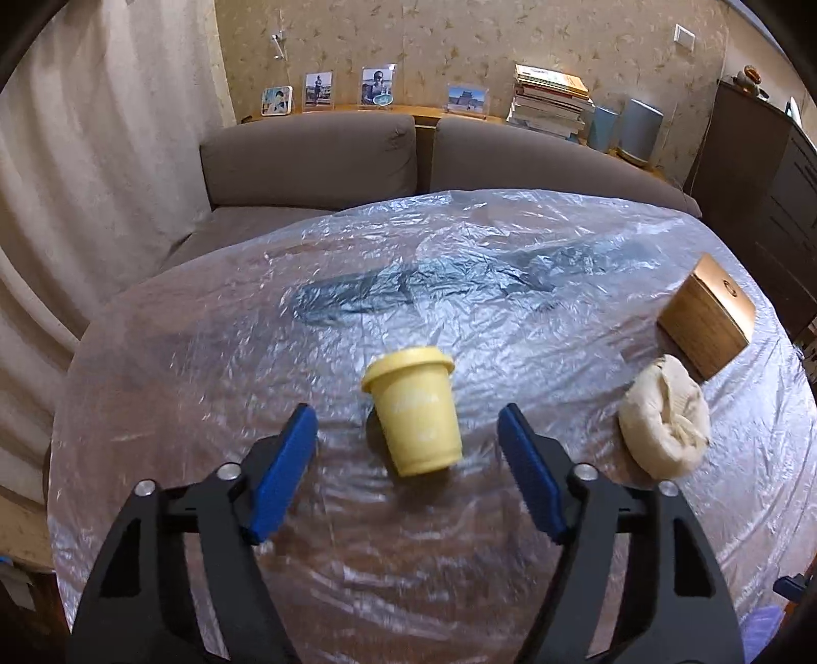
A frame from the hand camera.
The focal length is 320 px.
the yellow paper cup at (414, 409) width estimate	2.8 cm
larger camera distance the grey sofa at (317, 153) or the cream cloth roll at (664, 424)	the grey sofa
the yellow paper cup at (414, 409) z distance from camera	10.2 cm
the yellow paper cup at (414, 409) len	4.3 cm
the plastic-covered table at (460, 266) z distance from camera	17.9 cm
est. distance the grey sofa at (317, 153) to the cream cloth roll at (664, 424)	111.4 cm
